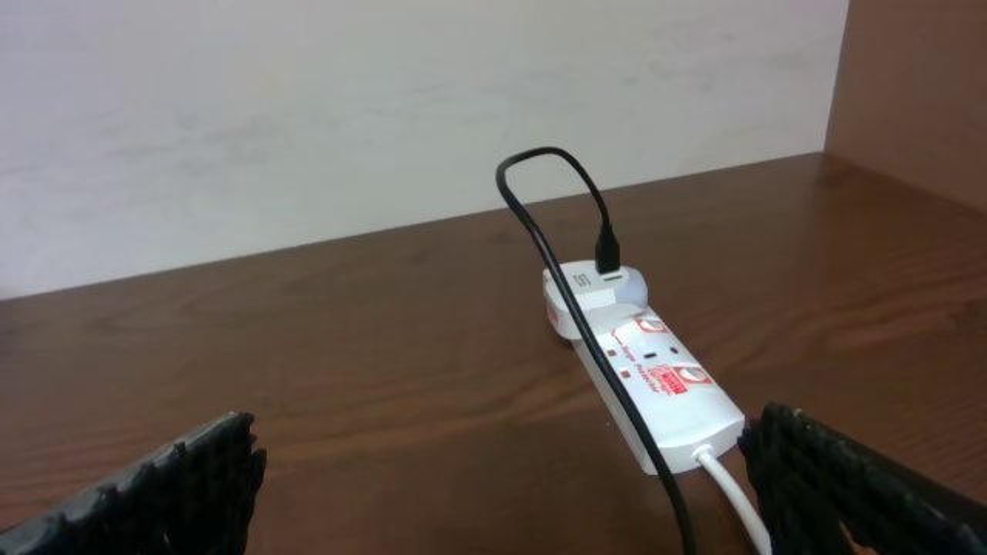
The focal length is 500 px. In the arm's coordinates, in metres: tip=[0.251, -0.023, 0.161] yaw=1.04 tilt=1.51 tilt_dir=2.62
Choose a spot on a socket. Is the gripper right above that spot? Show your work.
Socket: pixel (648, 370)
Spot straight below the gripper: below the image
Gap right in the image ≈ 0.081 m
Gap up in the image ≈ 0.183 m
Image right, in the arm's axes = (cos(yaw), sin(yaw)) = (cos(1.04), sin(1.04)) = (0.506, 0.862)
Image up, in the arm's axes = (-sin(yaw), cos(yaw)) = (-0.862, 0.506)
Move = gap right × image right + gap up × image up = 0.081 × (0.506, 0.862) + 0.183 × (-0.862, 0.506) = (-0.117, 0.162) m
Goal = tip + move = (0.251, -0.023) + (-0.117, 0.162) = (0.134, 0.139) m
Length of the move = √((-0.117)² + 0.162²) = 0.200 m
Lined up (within 0.02 m)? 0.200 ≥ 0.02, so no
